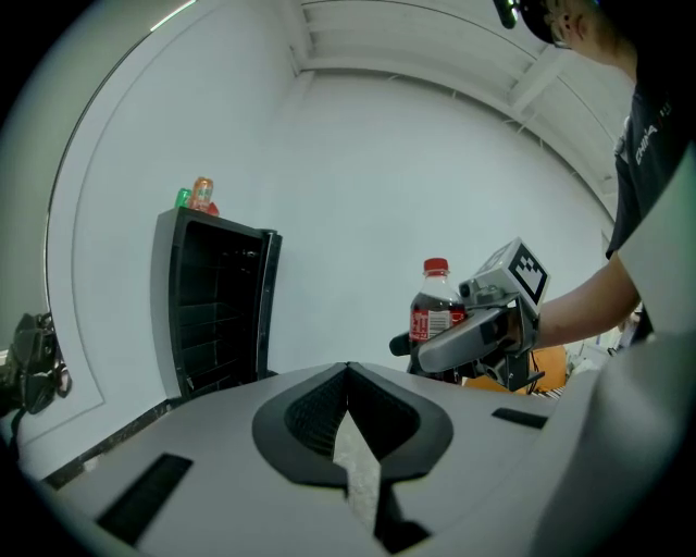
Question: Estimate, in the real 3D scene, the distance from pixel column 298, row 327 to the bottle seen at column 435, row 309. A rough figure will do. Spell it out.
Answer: nine hundred sixty-seven millimetres

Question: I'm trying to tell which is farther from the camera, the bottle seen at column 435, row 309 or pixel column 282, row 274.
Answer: pixel column 282, row 274

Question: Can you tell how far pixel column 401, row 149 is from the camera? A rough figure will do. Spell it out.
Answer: eight hundred twenty millimetres

